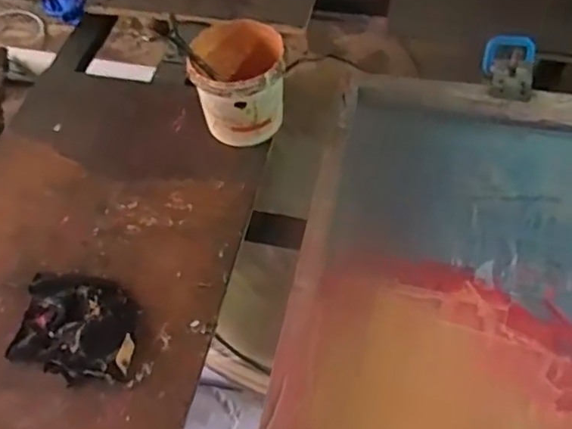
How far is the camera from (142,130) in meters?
0.899

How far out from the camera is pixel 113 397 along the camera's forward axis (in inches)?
25.47

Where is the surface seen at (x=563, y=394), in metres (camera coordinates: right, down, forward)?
(0.285, 0.185, 0.630)

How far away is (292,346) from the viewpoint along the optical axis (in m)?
0.641

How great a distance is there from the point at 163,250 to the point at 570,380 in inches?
19.14

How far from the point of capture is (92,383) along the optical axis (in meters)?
0.653

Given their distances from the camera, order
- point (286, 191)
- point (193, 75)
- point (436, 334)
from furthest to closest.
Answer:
point (286, 191) → point (193, 75) → point (436, 334)

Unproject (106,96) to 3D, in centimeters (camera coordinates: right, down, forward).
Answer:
(-28.6, -18.8, 94.2)

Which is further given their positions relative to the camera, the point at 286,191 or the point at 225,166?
the point at 286,191

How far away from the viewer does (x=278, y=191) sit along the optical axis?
148.2cm

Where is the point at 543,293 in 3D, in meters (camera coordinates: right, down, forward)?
(0.294, 0.091, 0.698)

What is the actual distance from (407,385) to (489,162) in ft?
1.158

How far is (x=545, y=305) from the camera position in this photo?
0.688m

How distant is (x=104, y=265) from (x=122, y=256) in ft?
0.083

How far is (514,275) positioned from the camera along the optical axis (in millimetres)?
713

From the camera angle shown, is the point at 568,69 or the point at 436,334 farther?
the point at 568,69

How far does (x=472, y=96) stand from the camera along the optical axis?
856mm

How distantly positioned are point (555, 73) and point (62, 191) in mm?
1325

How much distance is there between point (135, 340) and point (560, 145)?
0.622 metres

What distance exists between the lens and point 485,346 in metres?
0.667

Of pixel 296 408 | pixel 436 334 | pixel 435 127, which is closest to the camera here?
pixel 296 408

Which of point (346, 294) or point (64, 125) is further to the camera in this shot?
point (64, 125)

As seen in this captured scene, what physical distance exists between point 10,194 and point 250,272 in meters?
0.573
